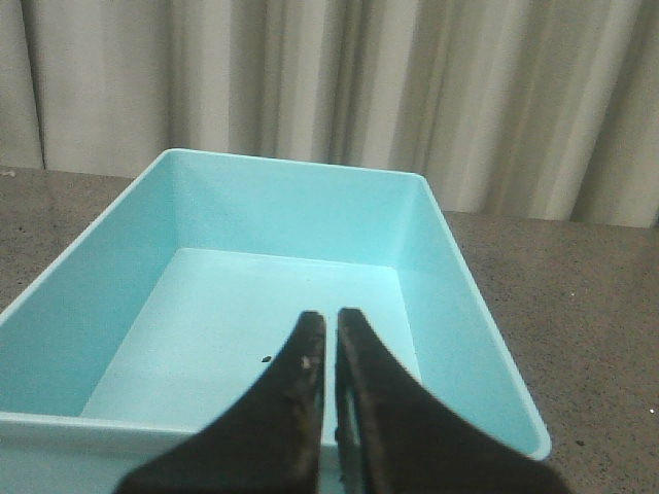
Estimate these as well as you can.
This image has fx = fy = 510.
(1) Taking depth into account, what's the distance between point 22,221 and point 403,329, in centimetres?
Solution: ~38.6 centimetres
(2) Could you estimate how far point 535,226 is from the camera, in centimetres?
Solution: ~66.0 centimetres
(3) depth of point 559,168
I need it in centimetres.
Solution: ~66.5 centimetres
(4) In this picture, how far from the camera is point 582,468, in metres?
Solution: ~0.318 metres
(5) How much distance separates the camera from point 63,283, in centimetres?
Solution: ~27.6 centimetres
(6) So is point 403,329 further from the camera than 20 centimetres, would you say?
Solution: yes
